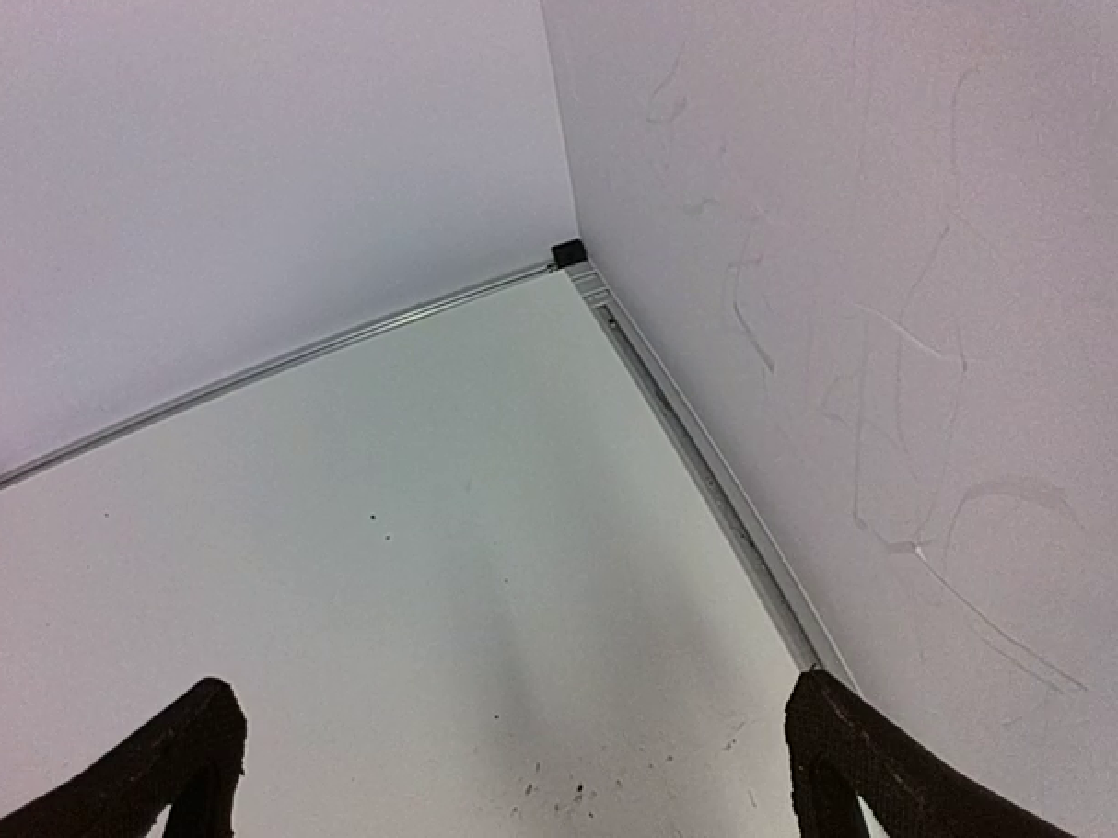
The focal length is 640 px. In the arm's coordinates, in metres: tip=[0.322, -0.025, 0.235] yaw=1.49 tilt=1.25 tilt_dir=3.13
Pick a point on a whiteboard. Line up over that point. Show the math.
Whiteboard: at (444, 553)
Spot straight below the gripper: (618, 833)
Gap right in the image ~ -0.097 m
Gap up in the image ~ 0.178 m
Image right, in the arm's axes = (cos(yaw), sin(yaw)) = (cos(1.49), sin(1.49)) = (0.081, 0.997)
Image up, in the arm's axes = (-sin(yaw), cos(yaw)) = (-0.997, 0.081)
Move = gap right * image right + gap up * image up = -0.097 * (0.081, 0.997) + 0.178 * (-0.997, 0.081) = (-0.185, -0.082) m
Target = tip + move = (0.322, -0.025) + (-0.185, -0.082) = (0.137, -0.107) m
Distance to move = sqrt((-0.185)**2 + (-0.082)**2) = 0.202 m
Already lined up (within 0.02 m)? 0.202 >= 0.02, so no
